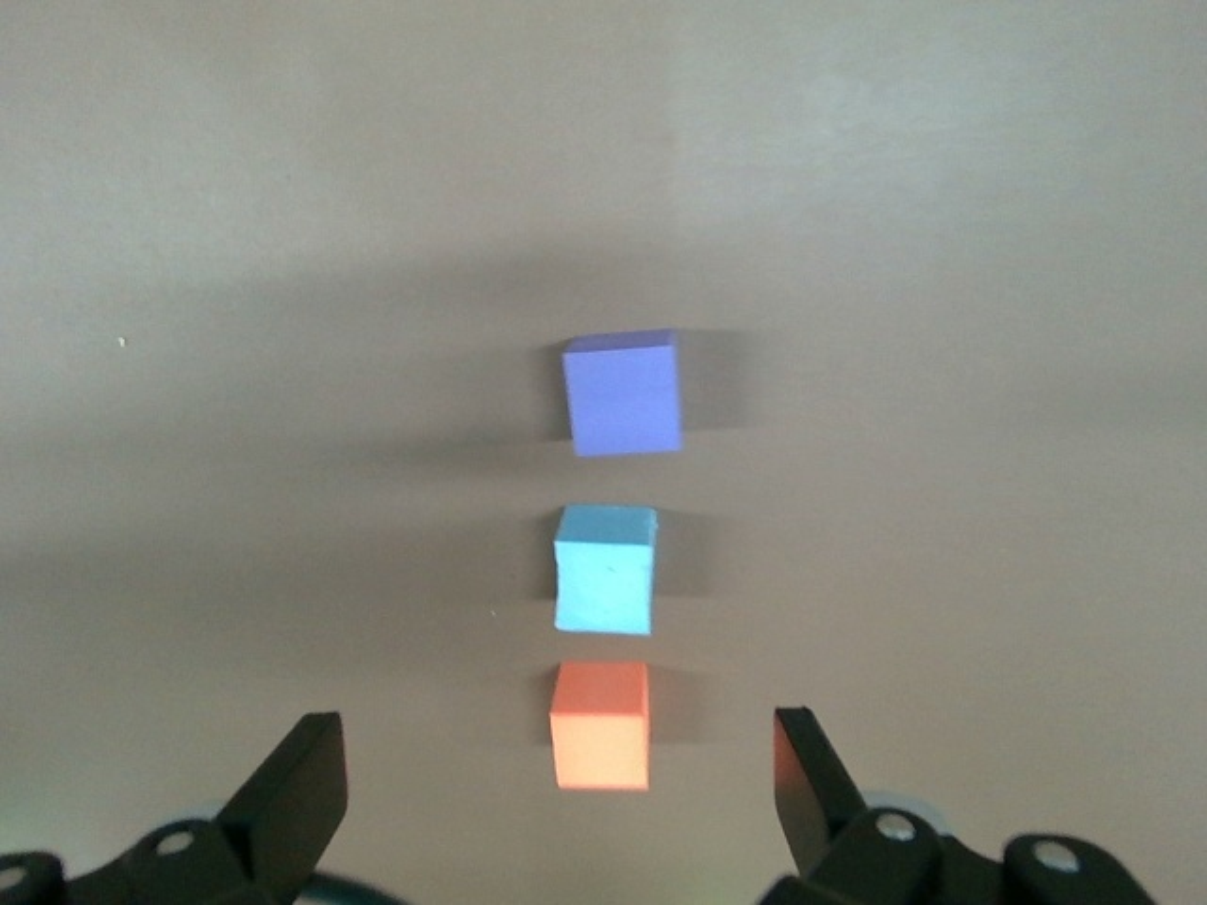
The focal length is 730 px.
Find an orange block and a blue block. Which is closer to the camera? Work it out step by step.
Orange block: at (600, 698), depth ~ 49.6 cm
Blue block: at (606, 542), depth ~ 44.4 cm
Depths: 44.4 < 49.6
Closer to the camera: blue block
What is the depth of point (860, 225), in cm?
41.3
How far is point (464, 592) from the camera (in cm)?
52.1
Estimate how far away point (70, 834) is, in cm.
64.2
